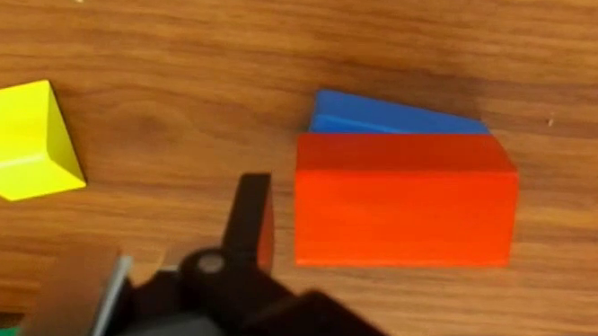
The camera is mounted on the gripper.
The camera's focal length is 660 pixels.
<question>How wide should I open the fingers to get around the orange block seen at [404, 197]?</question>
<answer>0.039 metres</answer>
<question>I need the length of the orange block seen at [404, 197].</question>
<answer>0.061 metres</answer>
